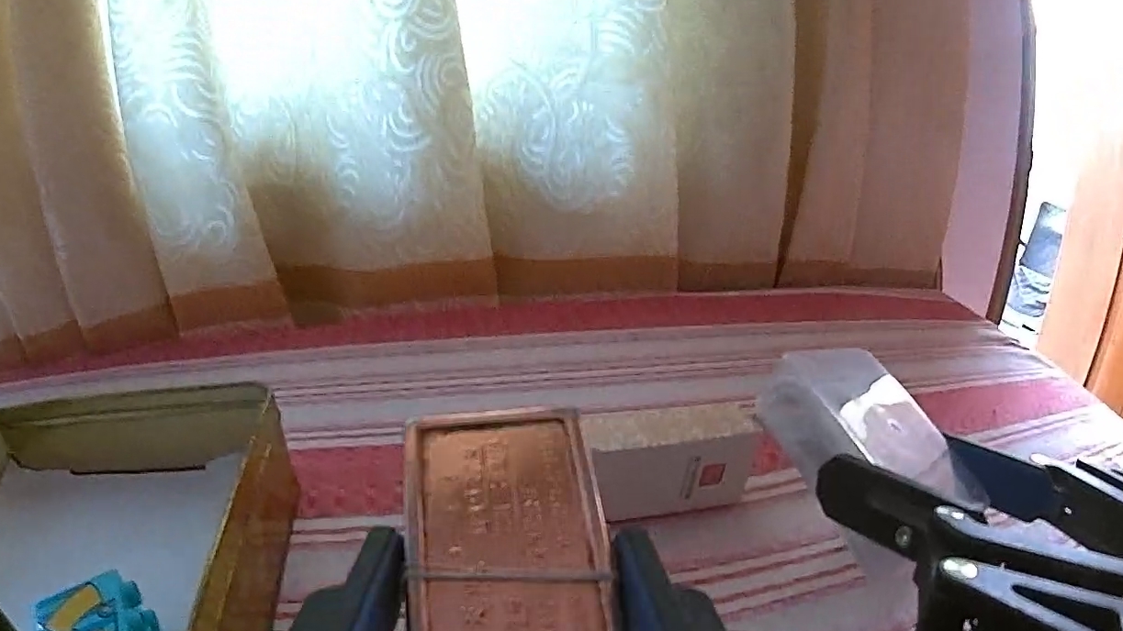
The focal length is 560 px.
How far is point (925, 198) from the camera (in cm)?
43.5
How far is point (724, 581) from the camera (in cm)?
19.9
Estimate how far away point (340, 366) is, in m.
0.355
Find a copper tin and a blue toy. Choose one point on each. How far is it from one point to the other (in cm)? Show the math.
Copper tin: at (510, 610), depth ≈ 10.2 cm
Blue toy: at (96, 626), depth ≈ 13.1 cm
Gap across the image ≈ 13.4 cm
Depth gap = 13.1 - 10.2 = 2.9 cm
Distance = √(gap across the image² + depth gap²) = √(13.4² + 2.9²) = 13.7 cm
